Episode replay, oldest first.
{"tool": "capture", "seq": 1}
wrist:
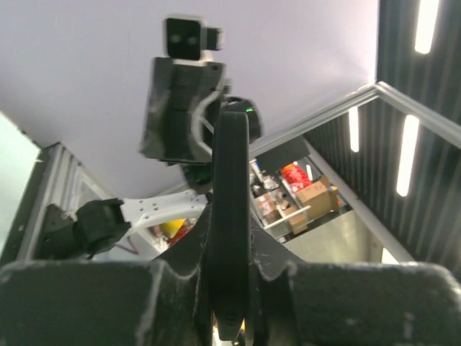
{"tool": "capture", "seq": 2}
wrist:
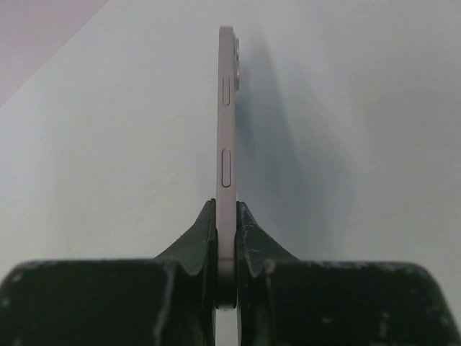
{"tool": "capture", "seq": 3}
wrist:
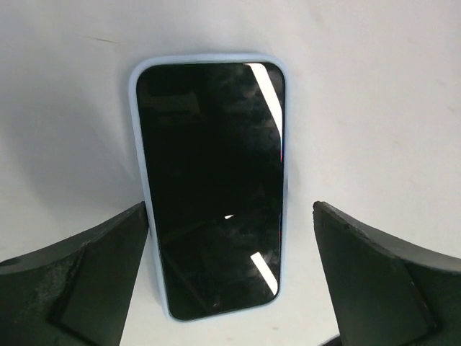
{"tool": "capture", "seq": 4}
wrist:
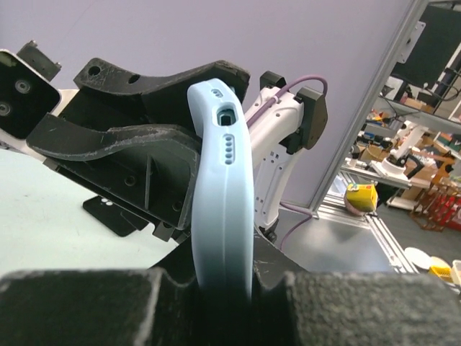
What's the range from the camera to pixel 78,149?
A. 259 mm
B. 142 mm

B.

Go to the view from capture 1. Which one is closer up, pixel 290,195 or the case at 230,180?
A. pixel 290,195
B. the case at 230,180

B.

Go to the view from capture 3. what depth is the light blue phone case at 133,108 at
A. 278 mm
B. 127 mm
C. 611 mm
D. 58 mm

B.

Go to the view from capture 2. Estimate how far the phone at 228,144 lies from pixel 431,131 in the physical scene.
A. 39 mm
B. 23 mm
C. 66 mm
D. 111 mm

D.

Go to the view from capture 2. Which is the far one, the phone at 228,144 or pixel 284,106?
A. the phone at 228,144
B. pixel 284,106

B.

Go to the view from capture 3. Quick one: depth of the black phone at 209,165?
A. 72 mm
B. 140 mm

B.

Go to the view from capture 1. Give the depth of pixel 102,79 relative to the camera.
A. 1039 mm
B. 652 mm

B.

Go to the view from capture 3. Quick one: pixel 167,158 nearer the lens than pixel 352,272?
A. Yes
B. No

B.

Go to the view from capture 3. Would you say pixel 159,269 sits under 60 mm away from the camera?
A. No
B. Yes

A.

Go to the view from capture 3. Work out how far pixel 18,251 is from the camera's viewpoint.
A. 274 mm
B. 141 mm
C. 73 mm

B.

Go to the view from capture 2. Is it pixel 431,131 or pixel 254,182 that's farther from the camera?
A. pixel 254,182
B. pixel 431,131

A.

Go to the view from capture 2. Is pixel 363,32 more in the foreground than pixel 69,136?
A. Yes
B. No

A.

